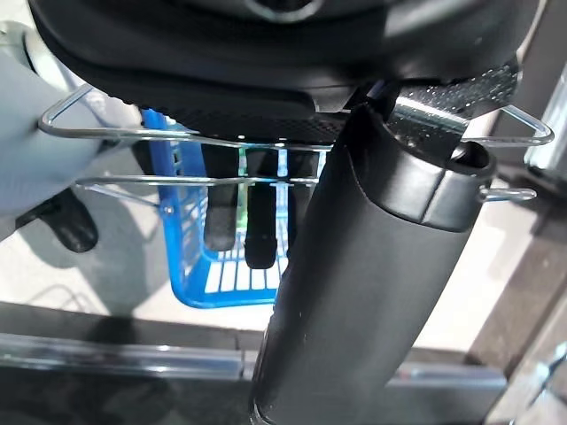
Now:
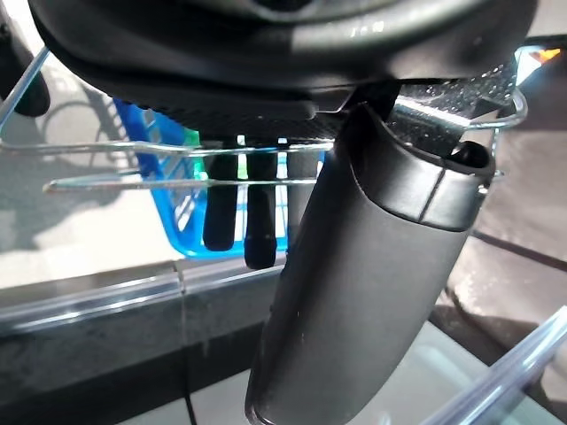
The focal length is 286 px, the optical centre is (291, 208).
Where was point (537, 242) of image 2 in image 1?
out of view
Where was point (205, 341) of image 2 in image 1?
out of view
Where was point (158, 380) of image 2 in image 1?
out of view
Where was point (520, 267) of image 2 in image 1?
out of view
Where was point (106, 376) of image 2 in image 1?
out of view
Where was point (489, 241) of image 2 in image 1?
out of view
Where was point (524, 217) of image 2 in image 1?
out of view
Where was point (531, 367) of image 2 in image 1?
out of view
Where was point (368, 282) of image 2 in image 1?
moved
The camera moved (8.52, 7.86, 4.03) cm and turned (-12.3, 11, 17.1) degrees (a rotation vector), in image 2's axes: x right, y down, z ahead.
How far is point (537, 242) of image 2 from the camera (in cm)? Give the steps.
Match in image 1: out of view, so can't triangulate
Estimated depth ~ 73.4 cm
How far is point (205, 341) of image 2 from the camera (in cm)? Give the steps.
Match in image 1: out of view, so can't triangulate
Estimated depth ~ 55.9 cm
